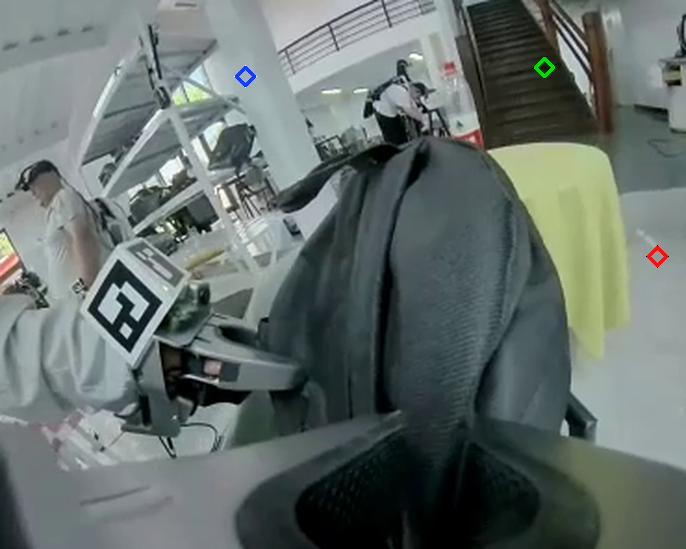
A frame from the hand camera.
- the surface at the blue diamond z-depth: 1.5 metres
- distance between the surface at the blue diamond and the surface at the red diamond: 2.5 metres
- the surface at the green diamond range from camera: 2.7 metres
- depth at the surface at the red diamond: 0.8 metres
